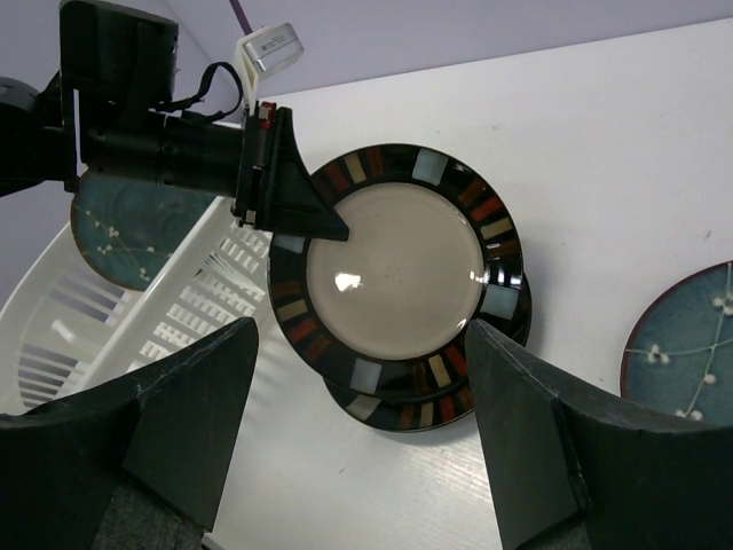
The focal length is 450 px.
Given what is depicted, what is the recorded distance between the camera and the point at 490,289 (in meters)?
0.383

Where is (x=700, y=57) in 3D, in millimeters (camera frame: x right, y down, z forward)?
(351, -232, 481)

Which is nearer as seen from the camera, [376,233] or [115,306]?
[376,233]

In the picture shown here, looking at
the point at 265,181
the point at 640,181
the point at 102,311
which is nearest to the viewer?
the point at 265,181

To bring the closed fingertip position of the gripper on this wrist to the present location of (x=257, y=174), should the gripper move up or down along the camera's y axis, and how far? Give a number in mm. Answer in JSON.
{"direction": "up", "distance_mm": 94}

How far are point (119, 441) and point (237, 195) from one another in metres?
0.286

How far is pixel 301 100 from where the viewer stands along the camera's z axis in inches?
33.56

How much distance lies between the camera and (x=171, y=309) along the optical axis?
480mm

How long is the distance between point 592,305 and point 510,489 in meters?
0.334

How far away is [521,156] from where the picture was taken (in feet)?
1.716

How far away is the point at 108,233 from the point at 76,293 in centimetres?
14.0

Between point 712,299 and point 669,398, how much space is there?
84mm

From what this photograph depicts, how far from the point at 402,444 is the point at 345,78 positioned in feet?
2.132

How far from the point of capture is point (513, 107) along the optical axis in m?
0.572

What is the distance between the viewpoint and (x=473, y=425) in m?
0.385

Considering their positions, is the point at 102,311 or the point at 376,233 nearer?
the point at 376,233

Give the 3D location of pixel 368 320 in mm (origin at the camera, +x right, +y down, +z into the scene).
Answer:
(-7, 42, 393)

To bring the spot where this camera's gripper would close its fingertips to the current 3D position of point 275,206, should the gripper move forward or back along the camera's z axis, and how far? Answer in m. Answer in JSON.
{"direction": "forward", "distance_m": 0.217}

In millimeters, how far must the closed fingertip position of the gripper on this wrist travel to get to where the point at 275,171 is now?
234

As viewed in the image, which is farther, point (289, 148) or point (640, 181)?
point (640, 181)

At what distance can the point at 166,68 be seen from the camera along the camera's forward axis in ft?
1.003

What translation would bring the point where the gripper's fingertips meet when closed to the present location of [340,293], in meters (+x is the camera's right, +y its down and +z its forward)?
(-0.026, 0.000, 0.249)

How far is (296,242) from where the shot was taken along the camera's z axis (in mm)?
394

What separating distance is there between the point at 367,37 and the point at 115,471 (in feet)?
2.494

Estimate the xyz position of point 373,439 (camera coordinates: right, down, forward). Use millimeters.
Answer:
(-3, 157, 420)

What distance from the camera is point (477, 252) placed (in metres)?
0.389

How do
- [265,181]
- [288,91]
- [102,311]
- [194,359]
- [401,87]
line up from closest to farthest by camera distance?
[194,359] → [265,181] → [102,311] → [401,87] → [288,91]
